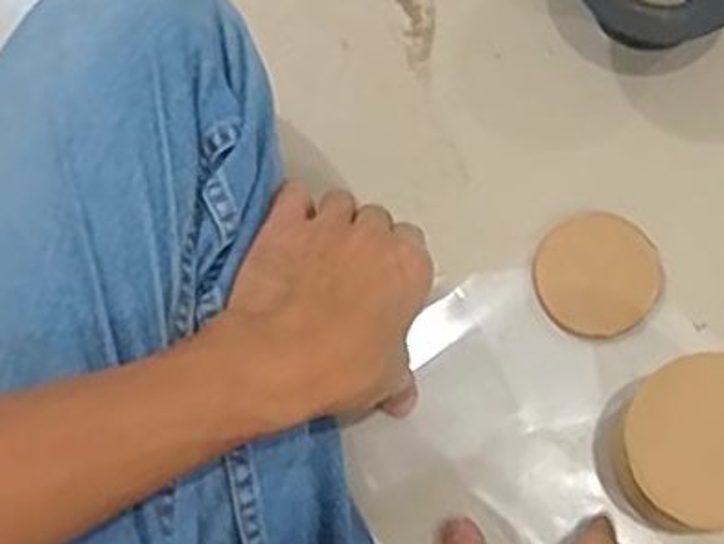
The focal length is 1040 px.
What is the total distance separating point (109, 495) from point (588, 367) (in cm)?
27.2

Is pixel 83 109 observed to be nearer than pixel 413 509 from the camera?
Yes

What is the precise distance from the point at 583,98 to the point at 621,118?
26 mm

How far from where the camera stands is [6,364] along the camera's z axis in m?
0.457

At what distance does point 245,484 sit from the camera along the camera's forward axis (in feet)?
1.574

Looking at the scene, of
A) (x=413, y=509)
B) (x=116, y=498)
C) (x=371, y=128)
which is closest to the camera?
(x=116, y=498)

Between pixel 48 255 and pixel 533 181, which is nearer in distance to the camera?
pixel 48 255

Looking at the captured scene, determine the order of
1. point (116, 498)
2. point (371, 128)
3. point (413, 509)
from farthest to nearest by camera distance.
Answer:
point (371, 128) → point (413, 509) → point (116, 498)

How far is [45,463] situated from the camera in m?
0.392

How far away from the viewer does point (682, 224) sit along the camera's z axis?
1.903 ft

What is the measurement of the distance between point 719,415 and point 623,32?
0.223 m

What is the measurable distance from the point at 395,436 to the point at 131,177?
0.197m

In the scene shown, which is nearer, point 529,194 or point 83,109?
point 83,109

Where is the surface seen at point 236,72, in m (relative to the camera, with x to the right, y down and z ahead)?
(-0.060, -0.097, 0.517)

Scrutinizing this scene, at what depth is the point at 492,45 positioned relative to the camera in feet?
2.033

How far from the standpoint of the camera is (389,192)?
0.597 metres

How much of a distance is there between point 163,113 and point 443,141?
0.180 meters

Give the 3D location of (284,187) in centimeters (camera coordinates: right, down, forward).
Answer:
(-3.8, -4.2, 52.3)

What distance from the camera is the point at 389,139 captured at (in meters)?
0.606

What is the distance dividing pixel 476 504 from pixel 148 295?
0.205 m

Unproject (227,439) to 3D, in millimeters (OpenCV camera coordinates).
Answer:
(-53, 67, 425)

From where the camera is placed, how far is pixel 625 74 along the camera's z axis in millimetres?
606

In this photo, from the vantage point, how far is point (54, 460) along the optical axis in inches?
15.48
